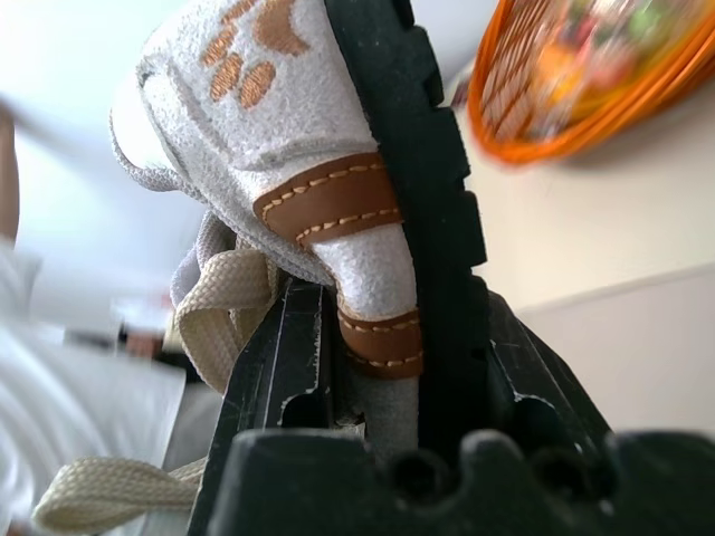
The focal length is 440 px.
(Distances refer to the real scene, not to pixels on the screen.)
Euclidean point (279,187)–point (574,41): 14.4 in
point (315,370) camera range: 2.4 in
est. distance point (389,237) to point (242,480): 1.4 in
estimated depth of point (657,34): 11.0 in
